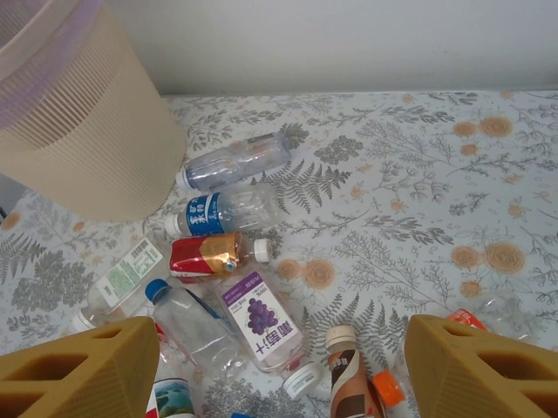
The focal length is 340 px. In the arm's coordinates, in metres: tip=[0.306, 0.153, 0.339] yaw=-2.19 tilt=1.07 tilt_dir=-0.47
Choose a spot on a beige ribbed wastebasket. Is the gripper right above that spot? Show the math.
Beige ribbed wastebasket: pixel (91, 138)
Spot straight below the gripper: (361, 404)
Error right in the picture: about -0.284 m
Error up in the picture: about 0.288 m
Picture right, in the arm's axes = (cos(yaw), sin(yaw)) = (cos(-2.19), sin(-2.19)) = (-0.580, -0.814)
Picture up, in the arm's axes = (-sin(yaw), cos(yaw)) = (0.814, -0.580)
Move = error right * picture right + error up * picture up = -0.284 * (-0.580, -0.814) + 0.288 * (0.814, -0.580) = (0.399, 0.064) m
Goal = tip + move = (0.306, 0.153) + (0.399, 0.064) = (0.705, 0.217) m
Length of the move = sqrt(0.399^2 + 0.064^2) = 0.404 m
Lined up (within 0.02 m)? 0.404 >= 0.02, so no
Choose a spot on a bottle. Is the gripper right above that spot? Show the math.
Bottle: pixel (218, 169)
Spot straight below the gripper: (361, 404)
Error right in the picture: about -0.171 m
Error up in the picture: about 0.316 m
Picture right, in the arm's axes = (cos(yaw), sin(yaw)) = (cos(-2.19), sin(-2.19)) = (-0.580, -0.814)
Picture up, in the arm's axes = (-sin(yaw), cos(yaw)) = (0.814, -0.580)
Move = error right * picture right + error up * picture up = -0.171 * (-0.580, -0.814) + 0.316 * (0.814, -0.580) = (0.356, -0.044) m
Goal = tip + move = (0.306, 0.153) + (0.356, -0.044) = (0.662, 0.109) m
Length of the move = sqrt(0.356^2 + (-0.044)^2) = 0.359 m
Lined up (within 0.02 m)? 0.359 >= 0.02, so no
